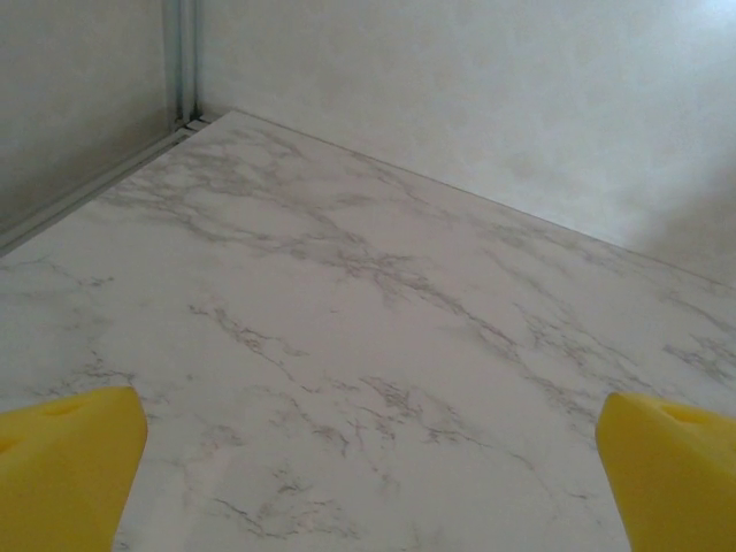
1. Check if the surface at [401, 380] is closer to camera than the surface at [405, 230]. Return a boolean.
true
2. For the surface at [160, 488] and the surface at [637, 497], which is farther from the camera?
the surface at [160, 488]
3. In terms of depth, which comes first from the camera: the surface at [427, 212] or the surface at [454, 345]?
the surface at [454, 345]
4. For this image, is the surface at [53, 92] less than 700 mm away from the camera? Return a boolean.
true
